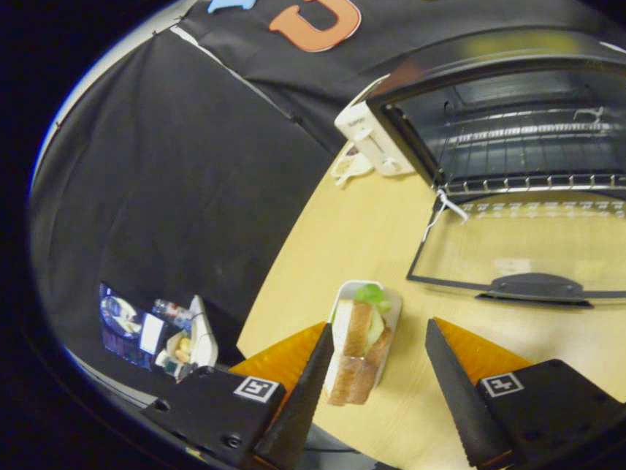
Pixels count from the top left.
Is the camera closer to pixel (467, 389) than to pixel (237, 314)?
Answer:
yes
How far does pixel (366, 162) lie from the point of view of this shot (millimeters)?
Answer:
513
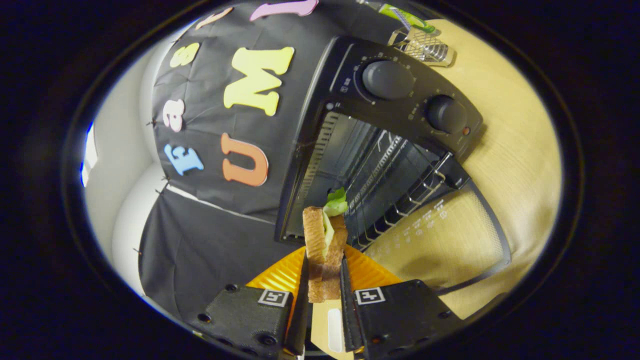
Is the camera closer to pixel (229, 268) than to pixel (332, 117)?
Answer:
no
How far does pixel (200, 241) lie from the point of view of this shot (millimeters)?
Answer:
826
